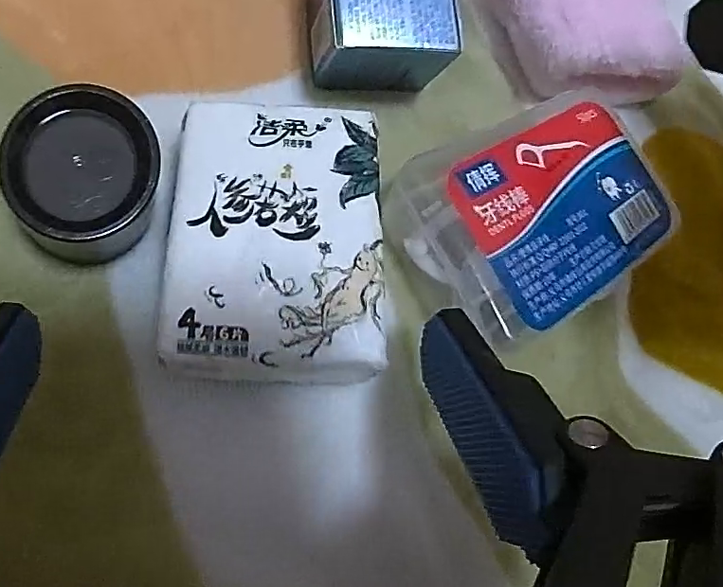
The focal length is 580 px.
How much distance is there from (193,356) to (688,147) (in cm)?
20.2

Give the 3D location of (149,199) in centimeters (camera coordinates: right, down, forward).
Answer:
(-4.5, -1.9, 11.6)

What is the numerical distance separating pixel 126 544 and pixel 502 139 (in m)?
0.13

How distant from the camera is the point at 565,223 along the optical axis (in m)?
0.14

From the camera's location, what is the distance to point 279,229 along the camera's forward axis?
0.12 m

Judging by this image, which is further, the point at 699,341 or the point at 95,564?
the point at 699,341

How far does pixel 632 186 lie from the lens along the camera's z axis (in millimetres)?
150

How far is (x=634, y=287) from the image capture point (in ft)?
0.58

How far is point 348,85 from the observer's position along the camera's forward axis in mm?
160

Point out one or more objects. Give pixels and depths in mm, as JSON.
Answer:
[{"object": "white printed tissue pack", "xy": [278, 245], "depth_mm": 119}, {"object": "silvery-blue small carton", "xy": [385, 8], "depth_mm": 134}, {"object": "round black lidded tin", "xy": [81, 188], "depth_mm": 109}, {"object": "folded pink fluffy towel", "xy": [579, 23], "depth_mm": 158}]

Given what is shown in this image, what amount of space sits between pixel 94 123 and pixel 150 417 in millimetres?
66

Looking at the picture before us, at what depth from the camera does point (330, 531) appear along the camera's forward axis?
0.400 feet

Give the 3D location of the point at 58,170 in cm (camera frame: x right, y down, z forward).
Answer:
(-6.3, -2.4, 10.7)

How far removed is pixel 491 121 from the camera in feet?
0.57

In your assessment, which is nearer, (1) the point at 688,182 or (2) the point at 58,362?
(2) the point at 58,362

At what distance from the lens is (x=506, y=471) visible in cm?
8.6

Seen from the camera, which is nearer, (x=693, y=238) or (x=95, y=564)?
(x=95, y=564)

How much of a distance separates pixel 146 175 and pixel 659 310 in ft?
0.53
